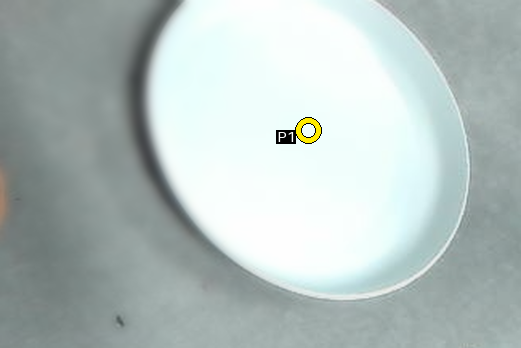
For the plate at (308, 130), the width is 19 cm.
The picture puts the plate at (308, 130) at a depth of 39 cm.
